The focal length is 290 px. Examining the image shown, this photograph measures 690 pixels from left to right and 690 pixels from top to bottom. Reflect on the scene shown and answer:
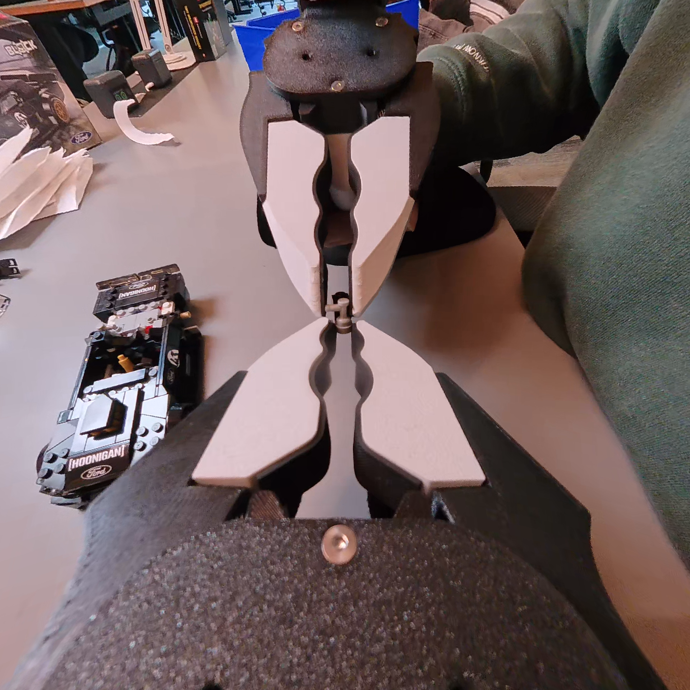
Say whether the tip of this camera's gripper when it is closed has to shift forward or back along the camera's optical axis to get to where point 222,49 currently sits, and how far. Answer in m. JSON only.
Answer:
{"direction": "forward", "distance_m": 0.741}

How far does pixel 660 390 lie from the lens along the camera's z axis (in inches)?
5.12

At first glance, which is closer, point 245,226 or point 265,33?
point 245,226

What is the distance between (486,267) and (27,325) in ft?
1.322

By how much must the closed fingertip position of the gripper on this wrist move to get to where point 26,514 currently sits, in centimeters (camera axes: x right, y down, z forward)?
(-18.1, 10.6, 2.2)

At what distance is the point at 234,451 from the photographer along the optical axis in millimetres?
68

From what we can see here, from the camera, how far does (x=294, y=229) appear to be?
0.406 ft

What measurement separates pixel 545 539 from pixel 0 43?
69.7 cm

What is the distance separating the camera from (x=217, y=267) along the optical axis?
28.0 cm

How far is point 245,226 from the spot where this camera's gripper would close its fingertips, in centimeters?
23.5

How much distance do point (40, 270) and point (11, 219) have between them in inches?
3.18

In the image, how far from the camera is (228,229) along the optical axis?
314 mm

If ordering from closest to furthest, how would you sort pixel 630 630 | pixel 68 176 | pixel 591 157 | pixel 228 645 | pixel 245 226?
pixel 228 645, pixel 630 630, pixel 591 157, pixel 245 226, pixel 68 176

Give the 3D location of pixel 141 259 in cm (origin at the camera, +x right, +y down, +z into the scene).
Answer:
(-20.9, -8.8, 29.7)

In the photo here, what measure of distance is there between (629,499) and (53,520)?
30.9 centimetres

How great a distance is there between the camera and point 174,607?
0.042 metres

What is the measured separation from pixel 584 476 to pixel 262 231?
0.311 metres

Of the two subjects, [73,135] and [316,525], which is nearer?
[316,525]

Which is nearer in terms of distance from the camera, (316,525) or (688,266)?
(316,525)

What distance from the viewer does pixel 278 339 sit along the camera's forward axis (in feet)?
0.732

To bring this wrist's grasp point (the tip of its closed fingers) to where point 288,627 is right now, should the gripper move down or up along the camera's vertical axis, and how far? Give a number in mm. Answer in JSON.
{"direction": "down", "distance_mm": 49}

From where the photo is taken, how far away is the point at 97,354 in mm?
198

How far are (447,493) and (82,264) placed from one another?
0.397 m

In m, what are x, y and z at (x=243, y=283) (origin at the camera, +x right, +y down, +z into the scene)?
(-0.092, -0.056, 0.262)

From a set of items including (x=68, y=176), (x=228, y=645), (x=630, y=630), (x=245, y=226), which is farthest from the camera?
(x=68, y=176)

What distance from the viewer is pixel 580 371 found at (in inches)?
7.36

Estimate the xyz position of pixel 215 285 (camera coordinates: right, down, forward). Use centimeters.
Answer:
(-11.8, -5.4, 26.4)
